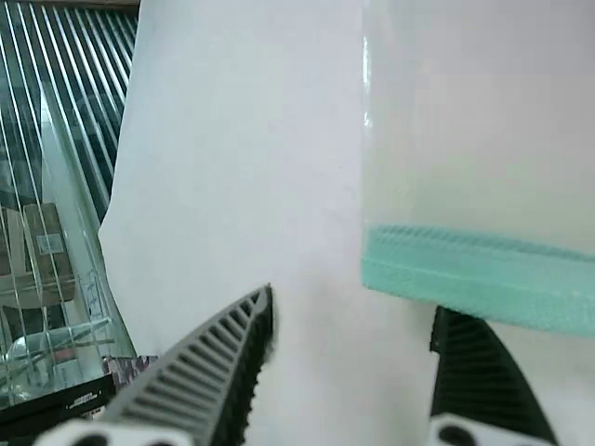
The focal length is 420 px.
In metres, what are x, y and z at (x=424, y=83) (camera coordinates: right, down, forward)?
(0.047, -0.047, 0.146)

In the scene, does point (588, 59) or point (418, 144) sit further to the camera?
point (418, 144)

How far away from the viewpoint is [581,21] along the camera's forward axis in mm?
109

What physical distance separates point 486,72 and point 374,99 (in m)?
0.044

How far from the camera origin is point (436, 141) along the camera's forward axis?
14.5cm

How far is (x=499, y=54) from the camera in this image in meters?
0.126

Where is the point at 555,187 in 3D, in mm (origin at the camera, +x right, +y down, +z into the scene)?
(74, -9, 118)

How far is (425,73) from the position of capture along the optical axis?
0.146 metres

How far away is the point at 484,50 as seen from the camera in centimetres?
12.9

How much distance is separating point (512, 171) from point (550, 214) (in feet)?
0.053

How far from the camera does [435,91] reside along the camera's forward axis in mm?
143

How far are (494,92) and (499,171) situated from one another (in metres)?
0.024

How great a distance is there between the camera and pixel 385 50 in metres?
0.157

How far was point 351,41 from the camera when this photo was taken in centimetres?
16.8

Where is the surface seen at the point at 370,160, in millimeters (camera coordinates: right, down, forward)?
(33, -23, 168)

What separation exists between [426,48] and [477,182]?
0.049m

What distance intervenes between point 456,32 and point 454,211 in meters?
0.057

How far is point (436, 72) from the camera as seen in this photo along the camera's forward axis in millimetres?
142
